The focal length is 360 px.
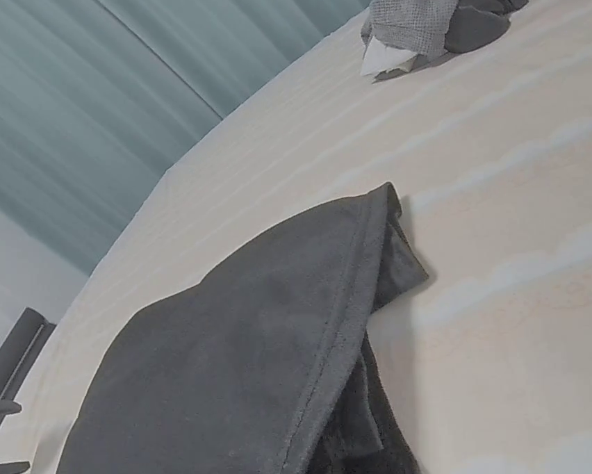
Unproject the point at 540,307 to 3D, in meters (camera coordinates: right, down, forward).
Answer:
(0.088, 0.021, 0.114)

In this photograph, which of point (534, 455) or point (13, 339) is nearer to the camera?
point (534, 455)

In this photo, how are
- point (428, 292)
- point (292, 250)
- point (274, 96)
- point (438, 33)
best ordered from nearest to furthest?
point (428, 292), point (292, 250), point (438, 33), point (274, 96)

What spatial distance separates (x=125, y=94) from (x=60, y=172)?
68.6 centimetres

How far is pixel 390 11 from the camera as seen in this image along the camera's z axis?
0.330m

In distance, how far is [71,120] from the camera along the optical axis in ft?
5.628

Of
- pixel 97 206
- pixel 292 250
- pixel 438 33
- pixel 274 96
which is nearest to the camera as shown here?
pixel 292 250

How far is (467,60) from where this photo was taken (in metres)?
0.305

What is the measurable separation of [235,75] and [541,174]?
5.218ft

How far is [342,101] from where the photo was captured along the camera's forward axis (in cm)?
45.9

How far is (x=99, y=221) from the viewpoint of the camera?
210.0cm

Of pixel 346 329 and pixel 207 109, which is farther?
pixel 207 109

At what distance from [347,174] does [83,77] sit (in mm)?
1837

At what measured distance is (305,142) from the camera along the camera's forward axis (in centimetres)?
43.7

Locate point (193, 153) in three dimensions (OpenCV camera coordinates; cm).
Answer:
(-38.7, -32.9, 136.7)

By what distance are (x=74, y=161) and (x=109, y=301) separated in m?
1.638

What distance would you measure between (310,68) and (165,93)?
1.026 metres

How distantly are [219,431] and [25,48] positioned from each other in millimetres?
2150

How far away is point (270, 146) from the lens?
54.1 cm

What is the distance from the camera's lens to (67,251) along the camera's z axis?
2.270 m

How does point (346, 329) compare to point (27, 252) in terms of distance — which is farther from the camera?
point (27, 252)

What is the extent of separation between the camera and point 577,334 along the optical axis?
9.8 centimetres

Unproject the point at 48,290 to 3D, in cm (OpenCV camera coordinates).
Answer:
(-169.1, 30.2, 212.2)
